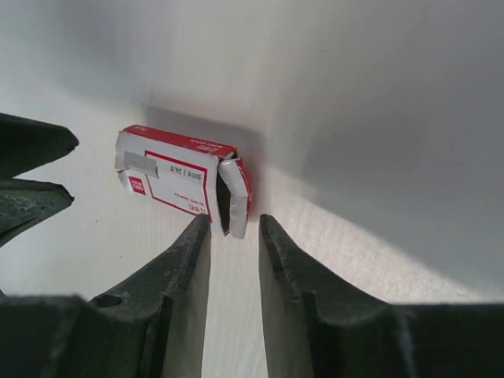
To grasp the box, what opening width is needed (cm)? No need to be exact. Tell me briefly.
My estimate is 4 cm.

